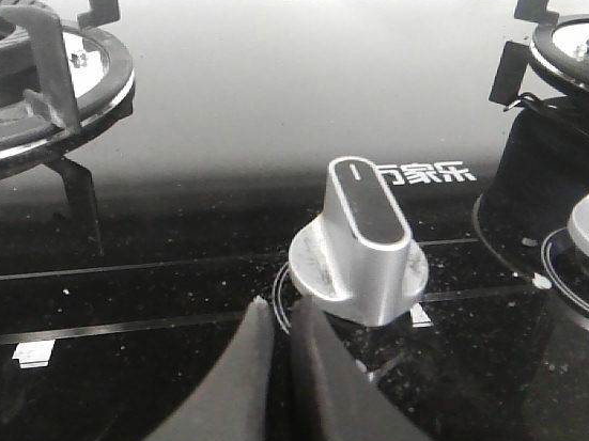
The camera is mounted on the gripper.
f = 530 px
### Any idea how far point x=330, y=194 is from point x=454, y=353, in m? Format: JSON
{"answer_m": 0.061}

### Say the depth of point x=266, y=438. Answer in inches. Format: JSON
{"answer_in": 3.2}

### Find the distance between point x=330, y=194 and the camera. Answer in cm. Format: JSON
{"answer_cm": 16.4}

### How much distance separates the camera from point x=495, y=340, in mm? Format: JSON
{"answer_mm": 169}

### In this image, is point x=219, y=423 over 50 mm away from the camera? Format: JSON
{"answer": true}

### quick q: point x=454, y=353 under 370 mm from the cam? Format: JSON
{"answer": true}

